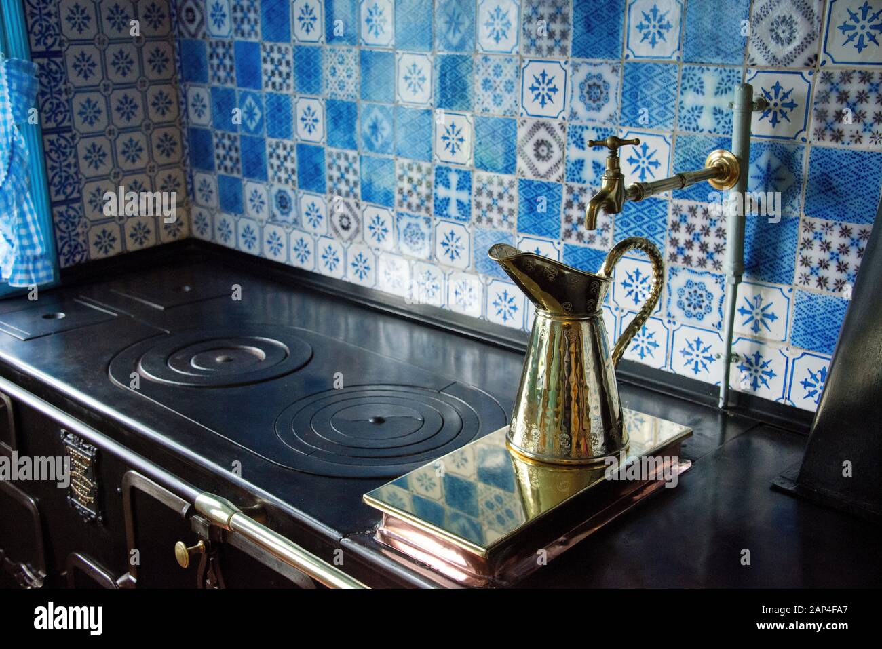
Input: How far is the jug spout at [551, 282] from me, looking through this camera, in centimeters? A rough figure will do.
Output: 217 cm
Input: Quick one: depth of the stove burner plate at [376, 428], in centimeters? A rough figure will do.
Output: 243 cm
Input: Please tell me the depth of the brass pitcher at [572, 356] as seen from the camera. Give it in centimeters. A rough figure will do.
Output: 217 cm
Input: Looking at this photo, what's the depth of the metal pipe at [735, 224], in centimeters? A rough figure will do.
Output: 240 cm
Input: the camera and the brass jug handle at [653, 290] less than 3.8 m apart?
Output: Yes
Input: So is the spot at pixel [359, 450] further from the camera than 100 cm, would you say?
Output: Yes
